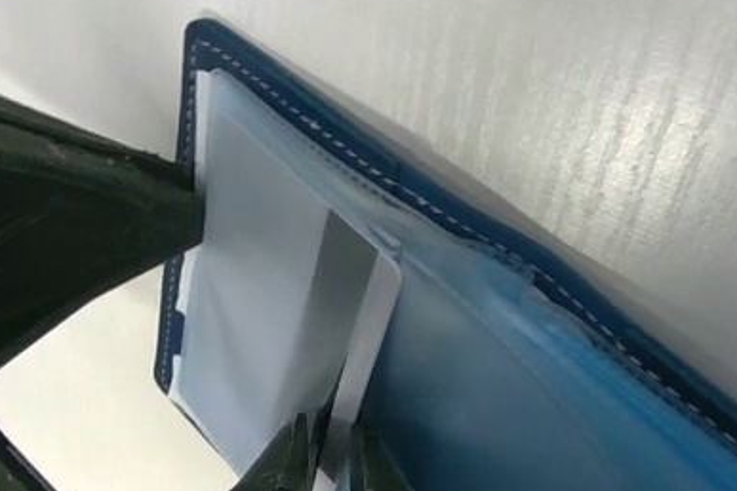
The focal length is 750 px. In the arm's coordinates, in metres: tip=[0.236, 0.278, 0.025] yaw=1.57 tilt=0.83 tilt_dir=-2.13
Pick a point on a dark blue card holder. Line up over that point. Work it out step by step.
Dark blue card holder: pixel (627, 364)
Going straight down, the gripper lands at: (328, 439)
Offset right in the image ≈ 0.055 m
Offset up in the image ≈ 0.035 m
Image right, in the arm's axes = (cos(yaw), sin(yaw)) = (cos(1.57), sin(1.57)) = (0.001, 1.000)
Image up, in the arm's axes = (-sin(yaw), cos(yaw)) = (-1.000, 0.001)
Move = offset right × image right + offset up × image up = 0.055 × (0.001, 1.000) + 0.035 × (-1.000, 0.001) = (-0.035, 0.055) m
Goal = tip + move = (0.236, 0.278) + (-0.035, 0.055) = (0.201, 0.333) m
Distance to move = √((-0.035)² + 0.055²) = 0.065 m
Lined up already (within 0.02 m)? 0.065 ≥ 0.02, so no
